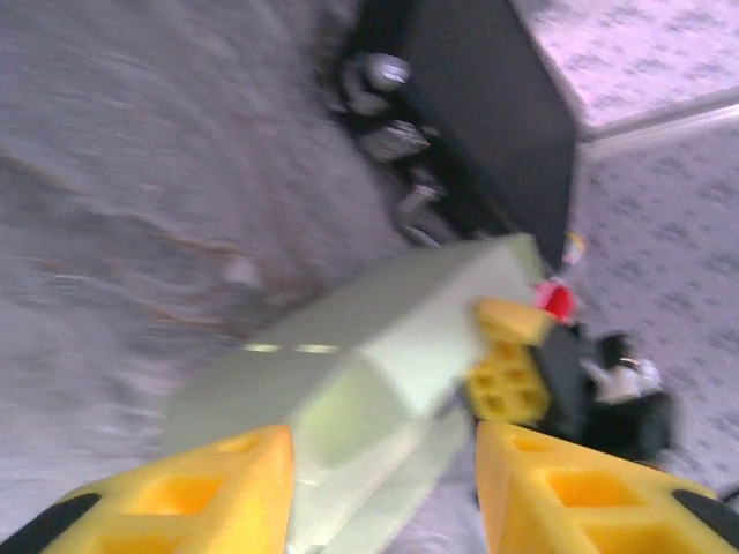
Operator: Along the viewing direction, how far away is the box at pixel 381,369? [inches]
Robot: 7.2 in
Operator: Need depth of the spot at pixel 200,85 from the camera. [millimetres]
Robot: 251 mm
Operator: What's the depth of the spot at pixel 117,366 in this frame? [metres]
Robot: 0.210 m
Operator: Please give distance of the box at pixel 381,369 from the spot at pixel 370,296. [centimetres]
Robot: 8.6 cm
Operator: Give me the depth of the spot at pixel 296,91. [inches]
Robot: 11.9 in
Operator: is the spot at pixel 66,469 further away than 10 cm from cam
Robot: yep
